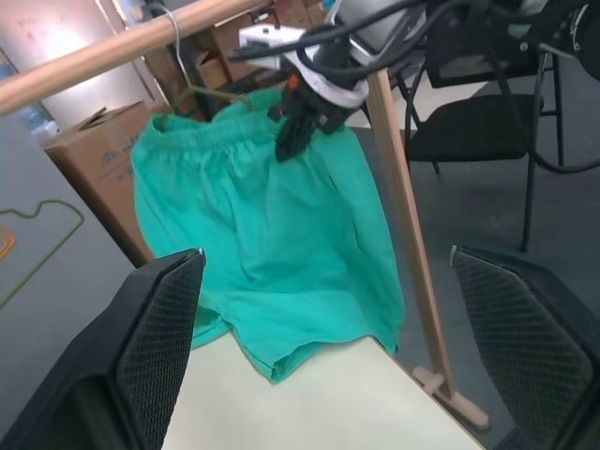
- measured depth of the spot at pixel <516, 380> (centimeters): 7.8
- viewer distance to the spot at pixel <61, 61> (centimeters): 35.5
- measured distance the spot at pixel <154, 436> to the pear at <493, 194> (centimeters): not in frame
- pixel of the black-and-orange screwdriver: no black-and-orange screwdriver visible
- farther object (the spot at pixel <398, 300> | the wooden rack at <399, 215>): wooden rack at <399, 215>
